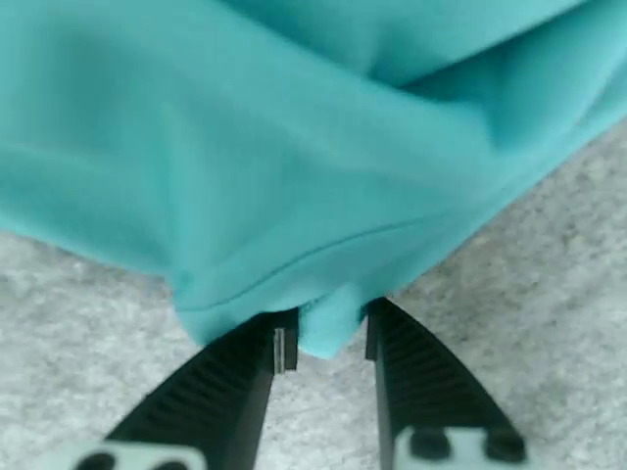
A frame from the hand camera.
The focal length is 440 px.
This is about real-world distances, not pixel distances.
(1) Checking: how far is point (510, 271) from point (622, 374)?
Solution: 8.9 centimeters.
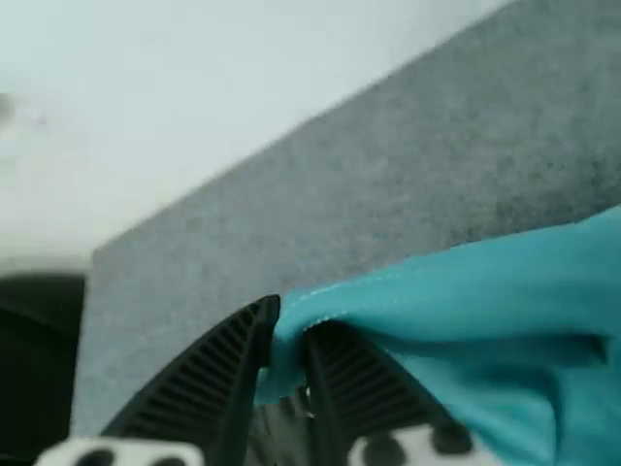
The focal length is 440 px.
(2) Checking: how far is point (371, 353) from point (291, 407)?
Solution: 24.9 centimeters.
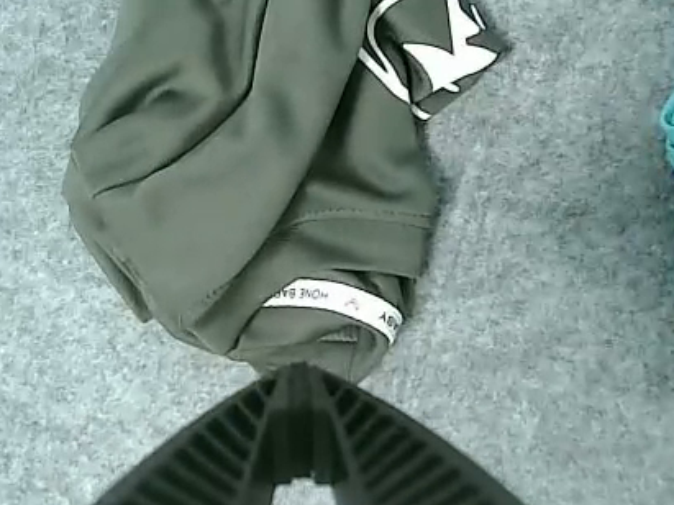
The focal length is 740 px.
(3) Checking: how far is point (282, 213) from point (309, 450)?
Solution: 14.2 centimeters.
